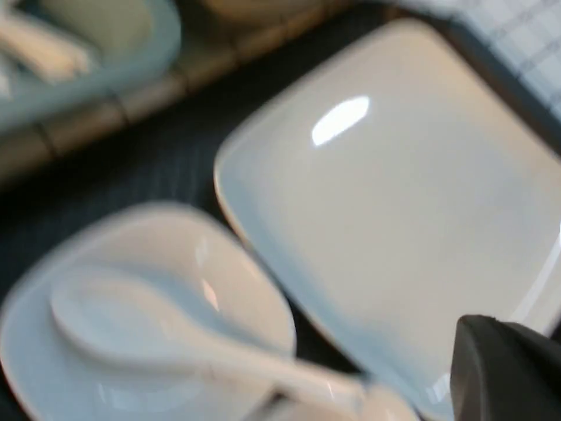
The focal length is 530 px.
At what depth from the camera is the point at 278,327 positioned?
0.279 meters

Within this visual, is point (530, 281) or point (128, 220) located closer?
point (128, 220)

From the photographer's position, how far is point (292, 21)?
384 millimetres

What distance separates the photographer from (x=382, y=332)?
0.317 metres

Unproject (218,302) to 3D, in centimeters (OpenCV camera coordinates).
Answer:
(-3.4, 5.0, 28.9)

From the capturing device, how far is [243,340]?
11.14 inches

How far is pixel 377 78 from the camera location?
388 mm

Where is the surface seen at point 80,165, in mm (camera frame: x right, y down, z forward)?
(-112, -25, 301)

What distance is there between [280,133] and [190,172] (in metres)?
0.064

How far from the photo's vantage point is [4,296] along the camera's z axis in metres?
0.264

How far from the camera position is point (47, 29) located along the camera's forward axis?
293 millimetres

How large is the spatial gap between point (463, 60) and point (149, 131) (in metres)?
0.248

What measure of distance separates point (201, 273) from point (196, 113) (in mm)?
107

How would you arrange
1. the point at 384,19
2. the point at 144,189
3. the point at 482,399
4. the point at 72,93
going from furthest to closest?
1. the point at 384,19
2. the point at 144,189
3. the point at 72,93
4. the point at 482,399

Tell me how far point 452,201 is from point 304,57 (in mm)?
146

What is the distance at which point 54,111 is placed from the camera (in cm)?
22.7

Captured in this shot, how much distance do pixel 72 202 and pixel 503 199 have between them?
11.48 inches

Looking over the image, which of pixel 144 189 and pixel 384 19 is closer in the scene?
pixel 144 189

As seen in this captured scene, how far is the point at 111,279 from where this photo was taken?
26.7 centimetres

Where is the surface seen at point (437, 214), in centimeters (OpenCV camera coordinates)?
(10.8, 0.3, 36.1)

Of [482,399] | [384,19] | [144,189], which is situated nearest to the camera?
[482,399]

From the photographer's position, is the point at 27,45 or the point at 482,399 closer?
the point at 482,399

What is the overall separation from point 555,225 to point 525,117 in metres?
0.087
